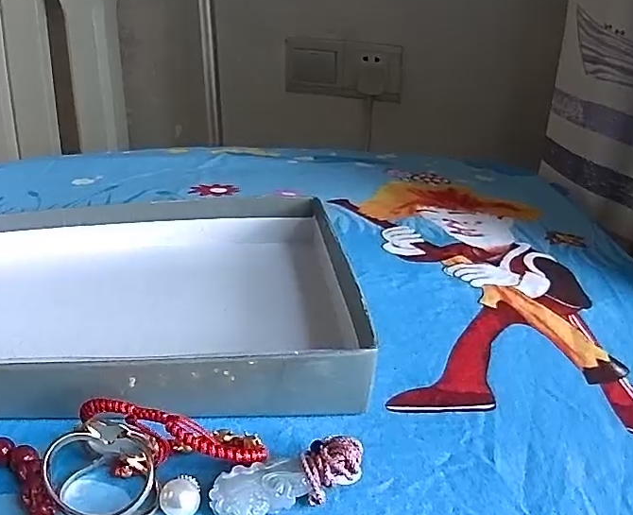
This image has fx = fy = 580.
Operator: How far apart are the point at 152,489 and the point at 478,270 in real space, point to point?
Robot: Around 0.260 m
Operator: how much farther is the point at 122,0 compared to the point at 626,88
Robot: Around 0.340 m
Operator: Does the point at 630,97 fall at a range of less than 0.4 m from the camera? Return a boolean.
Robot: False
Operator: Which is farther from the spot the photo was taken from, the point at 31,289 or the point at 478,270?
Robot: The point at 478,270
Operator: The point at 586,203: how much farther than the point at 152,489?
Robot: Around 0.389 m
